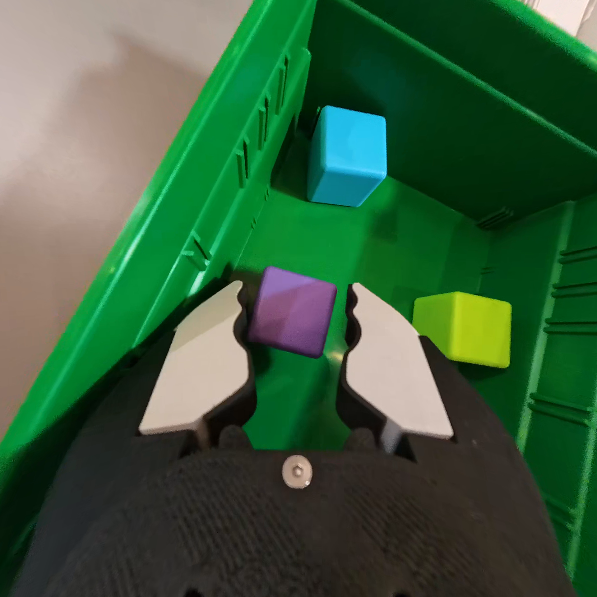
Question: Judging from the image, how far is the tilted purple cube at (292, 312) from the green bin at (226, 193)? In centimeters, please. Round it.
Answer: 6 centimeters.

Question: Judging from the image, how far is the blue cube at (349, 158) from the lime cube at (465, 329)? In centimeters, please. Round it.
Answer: 12 centimeters.

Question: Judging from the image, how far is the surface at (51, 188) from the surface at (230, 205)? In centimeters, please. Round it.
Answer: 13 centimeters.

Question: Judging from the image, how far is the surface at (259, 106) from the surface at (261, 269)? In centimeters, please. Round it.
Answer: 9 centimeters.

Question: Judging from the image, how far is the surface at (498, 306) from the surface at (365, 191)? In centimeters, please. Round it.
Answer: 11 centimeters.

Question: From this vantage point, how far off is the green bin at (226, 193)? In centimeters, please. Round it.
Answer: 11 centimeters.

